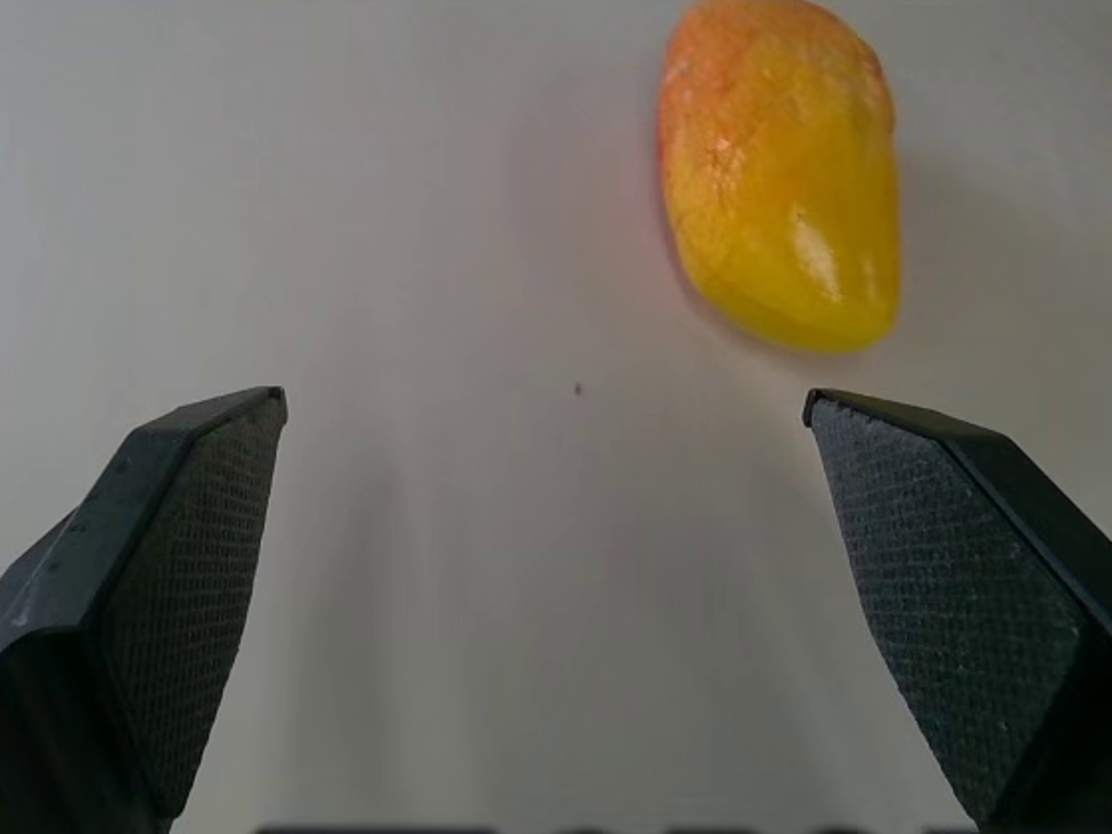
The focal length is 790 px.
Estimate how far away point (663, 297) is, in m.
0.19
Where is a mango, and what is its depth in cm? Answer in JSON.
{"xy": [778, 116], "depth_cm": 16.5}
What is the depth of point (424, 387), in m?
0.17
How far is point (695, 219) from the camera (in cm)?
17.0
